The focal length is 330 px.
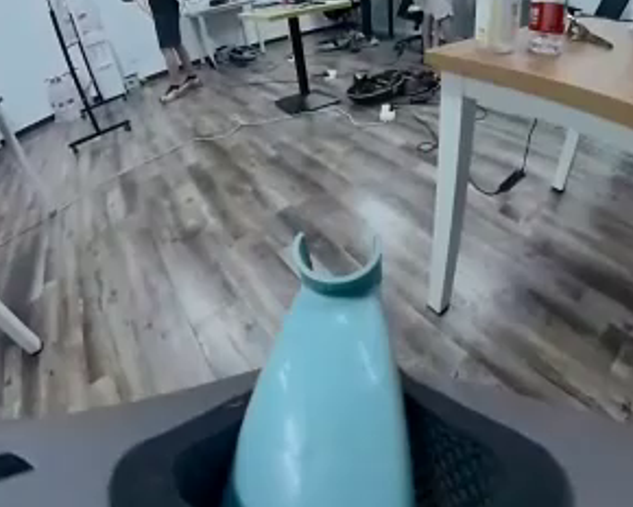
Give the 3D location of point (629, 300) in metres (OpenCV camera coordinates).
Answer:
(1.050, 0.198, 0.850)

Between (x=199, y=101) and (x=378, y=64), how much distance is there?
1834 mm

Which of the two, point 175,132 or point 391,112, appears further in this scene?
point 175,132

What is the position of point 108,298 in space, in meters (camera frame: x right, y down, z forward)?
(-0.860, 0.201, 1.284)

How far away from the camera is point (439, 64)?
48.0 centimetres

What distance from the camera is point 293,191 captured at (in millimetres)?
1595

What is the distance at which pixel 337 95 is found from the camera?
2.450m

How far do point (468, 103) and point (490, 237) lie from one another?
2.608 ft

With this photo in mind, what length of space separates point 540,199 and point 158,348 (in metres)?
1.630

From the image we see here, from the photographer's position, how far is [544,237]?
3.661ft

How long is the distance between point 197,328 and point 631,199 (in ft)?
6.335

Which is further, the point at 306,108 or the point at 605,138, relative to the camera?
the point at 306,108

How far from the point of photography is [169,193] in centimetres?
178.1

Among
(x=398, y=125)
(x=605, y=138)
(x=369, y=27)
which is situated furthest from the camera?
(x=369, y=27)

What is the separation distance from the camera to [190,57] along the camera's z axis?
13.324 feet

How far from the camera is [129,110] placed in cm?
314.7

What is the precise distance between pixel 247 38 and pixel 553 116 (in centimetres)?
499.6

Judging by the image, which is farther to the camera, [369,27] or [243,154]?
[369,27]

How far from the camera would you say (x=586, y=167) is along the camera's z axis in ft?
4.470

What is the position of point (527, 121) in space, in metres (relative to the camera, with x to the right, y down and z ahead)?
(1.359, -0.832, 1.773)

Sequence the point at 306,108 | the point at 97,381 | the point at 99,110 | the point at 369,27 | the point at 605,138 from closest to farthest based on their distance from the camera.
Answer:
the point at 605,138
the point at 97,381
the point at 306,108
the point at 99,110
the point at 369,27

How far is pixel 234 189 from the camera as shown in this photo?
1.699 m

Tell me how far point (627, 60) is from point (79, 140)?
3.417 metres
